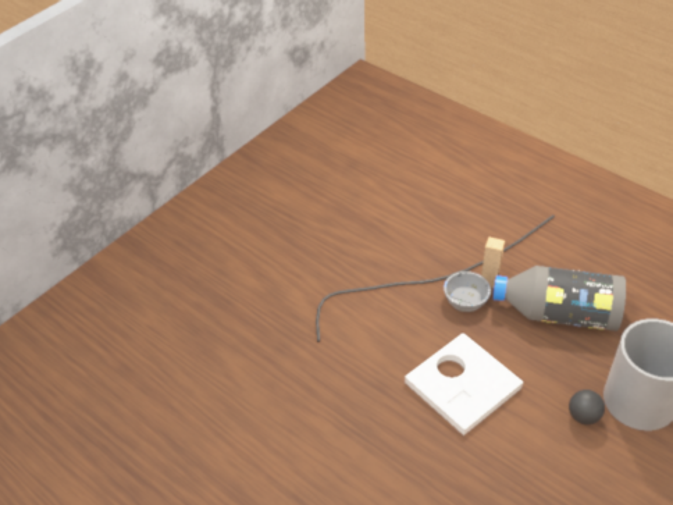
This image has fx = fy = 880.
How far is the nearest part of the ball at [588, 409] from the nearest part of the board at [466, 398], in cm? 6 centimetres
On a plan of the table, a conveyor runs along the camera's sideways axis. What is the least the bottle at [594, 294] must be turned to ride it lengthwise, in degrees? 11 deg
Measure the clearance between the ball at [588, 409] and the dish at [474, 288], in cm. 16 centimetres
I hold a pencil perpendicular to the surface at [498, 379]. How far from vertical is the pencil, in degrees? 0 deg
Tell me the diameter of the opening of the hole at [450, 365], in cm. 4 centimetres
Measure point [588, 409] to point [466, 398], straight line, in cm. 14 centimetres
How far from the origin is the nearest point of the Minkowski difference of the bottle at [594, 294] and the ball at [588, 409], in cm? 10 centimetres
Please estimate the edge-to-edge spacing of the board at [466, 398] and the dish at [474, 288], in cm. 4 centimetres
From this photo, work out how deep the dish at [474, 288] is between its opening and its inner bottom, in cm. 2 centimetres
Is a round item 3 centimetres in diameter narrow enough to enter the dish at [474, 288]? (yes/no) yes
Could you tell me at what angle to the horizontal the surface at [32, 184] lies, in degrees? 90 deg
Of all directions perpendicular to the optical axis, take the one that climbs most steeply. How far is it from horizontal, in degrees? 43 deg
